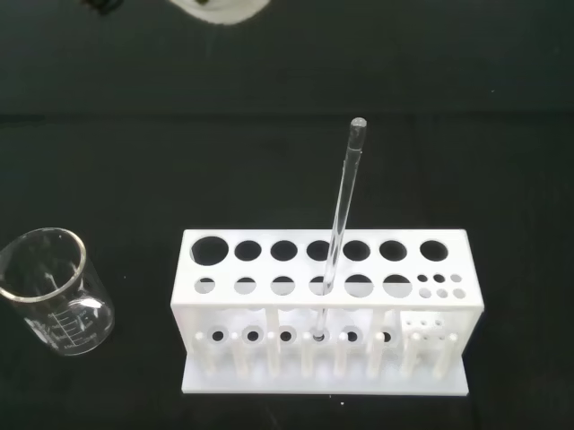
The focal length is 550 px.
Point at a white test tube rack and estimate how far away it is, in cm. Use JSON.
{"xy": [427, 279], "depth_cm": 41.1}
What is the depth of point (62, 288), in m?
0.403
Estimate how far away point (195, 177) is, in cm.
60.7
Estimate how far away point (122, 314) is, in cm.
49.6
